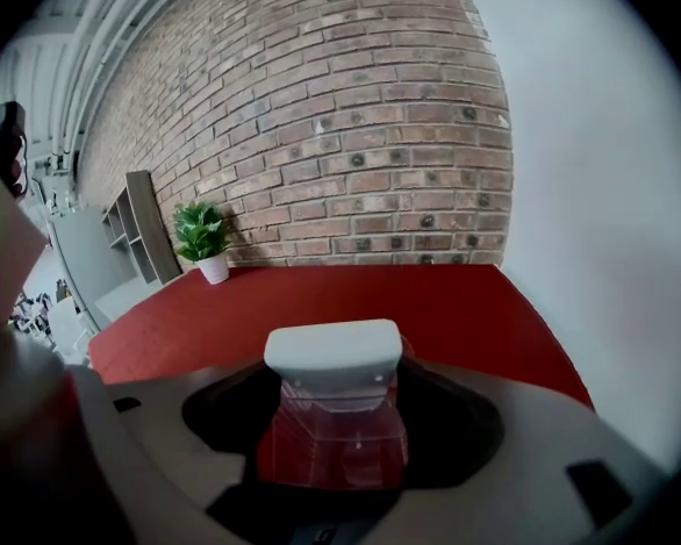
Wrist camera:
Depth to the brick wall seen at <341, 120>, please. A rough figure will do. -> about 38 cm
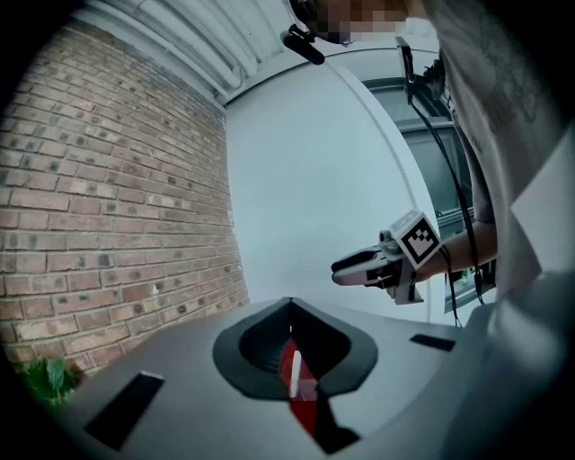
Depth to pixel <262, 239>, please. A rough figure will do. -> about 82 cm
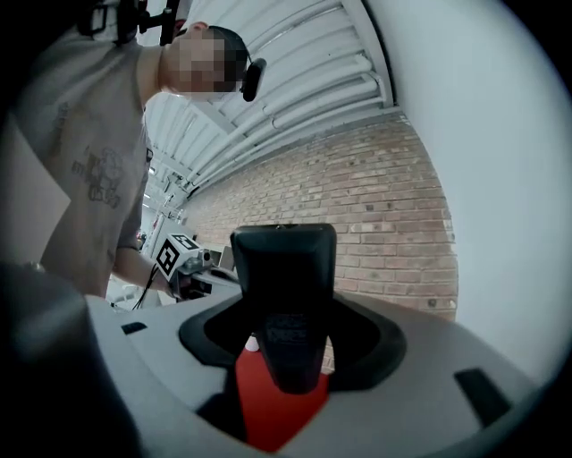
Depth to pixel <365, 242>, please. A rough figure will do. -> about 63 cm
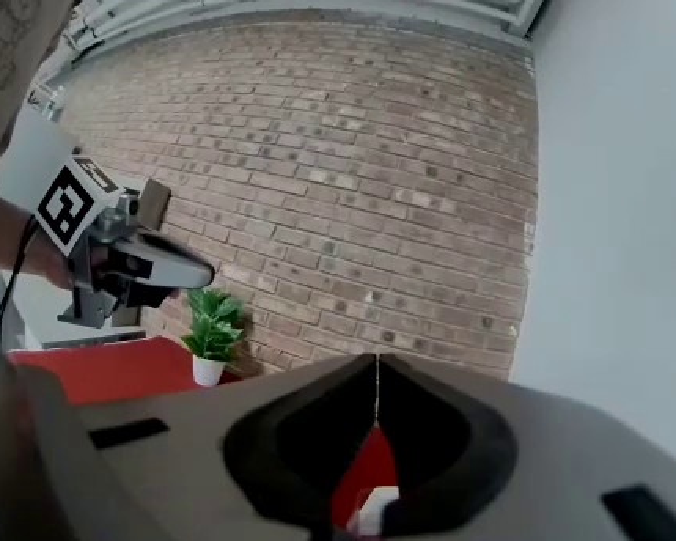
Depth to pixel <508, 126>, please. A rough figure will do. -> about 69 cm
